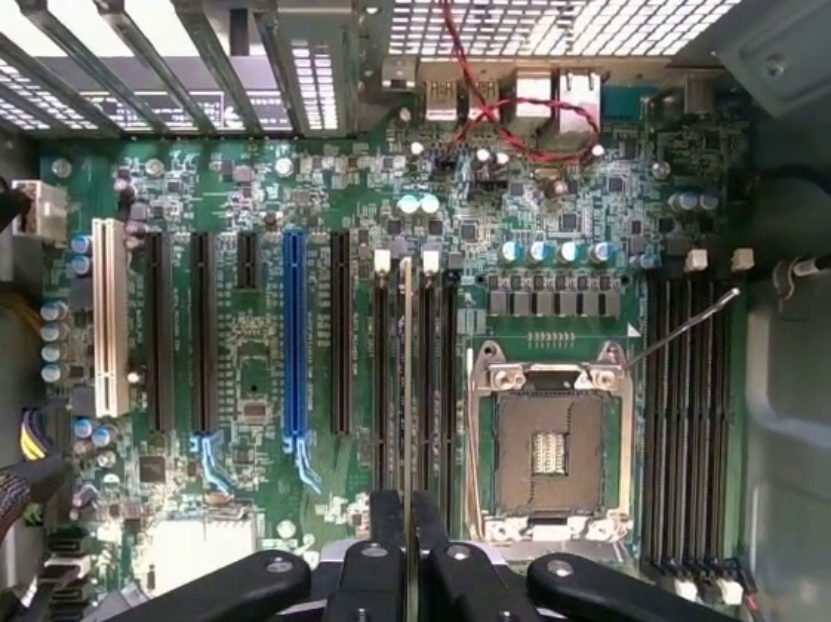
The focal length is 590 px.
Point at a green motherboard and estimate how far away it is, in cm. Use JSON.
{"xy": [240, 366], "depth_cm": 26.4}
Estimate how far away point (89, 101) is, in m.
0.216
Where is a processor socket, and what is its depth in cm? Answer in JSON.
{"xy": [545, 450], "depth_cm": 26.6}
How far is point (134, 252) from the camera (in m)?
0.258
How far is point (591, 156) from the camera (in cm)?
25.2
